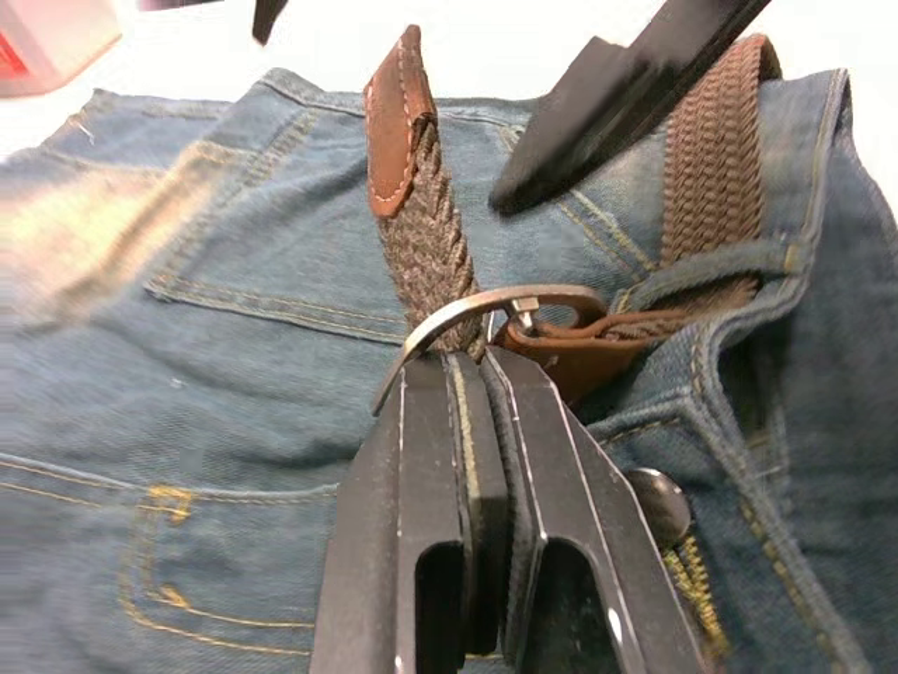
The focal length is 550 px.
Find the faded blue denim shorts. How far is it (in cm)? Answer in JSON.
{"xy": [206, 326], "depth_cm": 23.0}
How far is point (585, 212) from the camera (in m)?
0.22
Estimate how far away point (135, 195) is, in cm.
32.2
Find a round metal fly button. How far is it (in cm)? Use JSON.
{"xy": [662, 499], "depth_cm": 9.5}
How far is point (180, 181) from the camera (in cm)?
30.6
